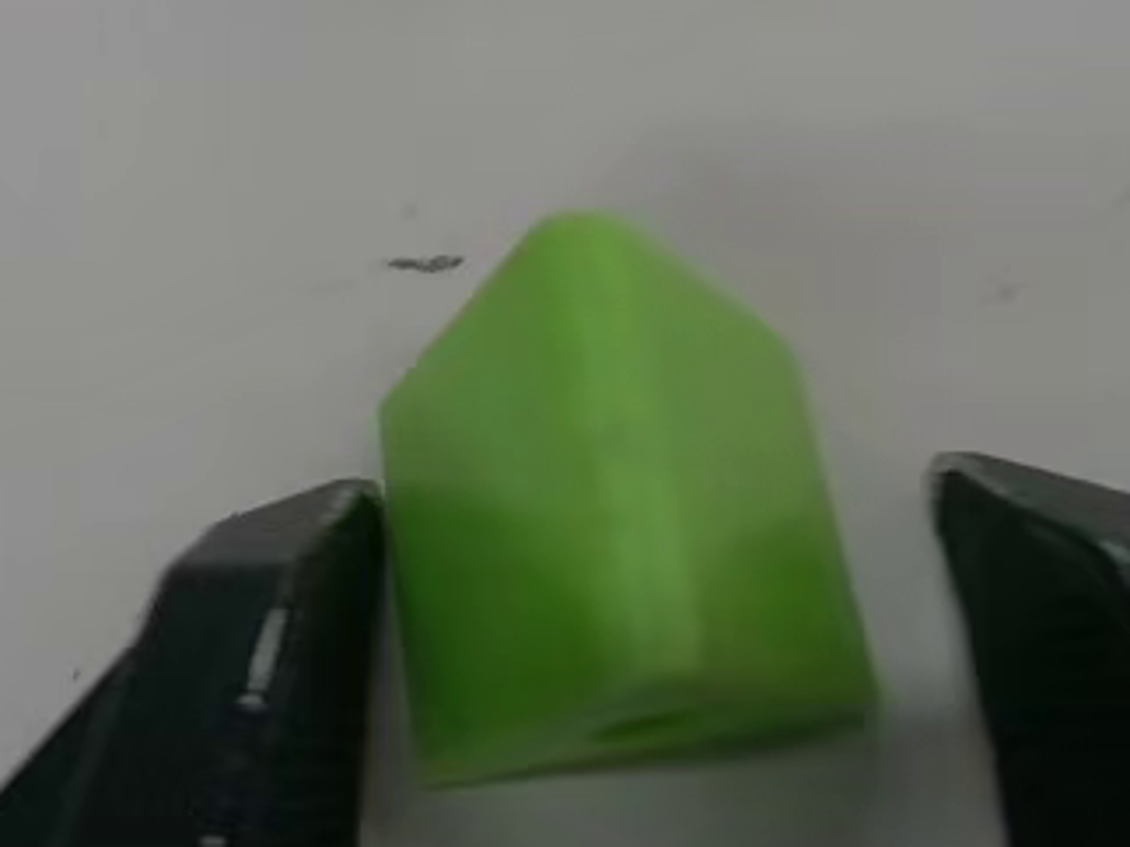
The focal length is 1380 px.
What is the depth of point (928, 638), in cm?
9.6
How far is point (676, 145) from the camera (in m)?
0.112
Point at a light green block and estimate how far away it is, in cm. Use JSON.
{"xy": [617, 554], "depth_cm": 7.5}
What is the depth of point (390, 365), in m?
0.107
